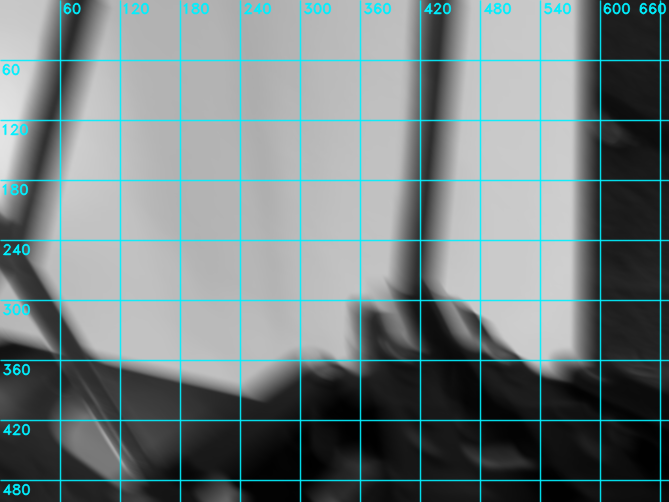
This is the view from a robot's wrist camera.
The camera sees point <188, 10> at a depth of 443 millimeters.
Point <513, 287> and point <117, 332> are 464 millimeters apart.
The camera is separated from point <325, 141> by 423 millimeters.
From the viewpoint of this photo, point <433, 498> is 78 millimeters away.
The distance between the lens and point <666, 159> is 979 millimeters.
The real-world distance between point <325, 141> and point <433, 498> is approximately 365 millimeters.
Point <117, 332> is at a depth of 646 millimeters.
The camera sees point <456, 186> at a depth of 385 millimeters.
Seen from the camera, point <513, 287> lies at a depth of 390 millimeters.
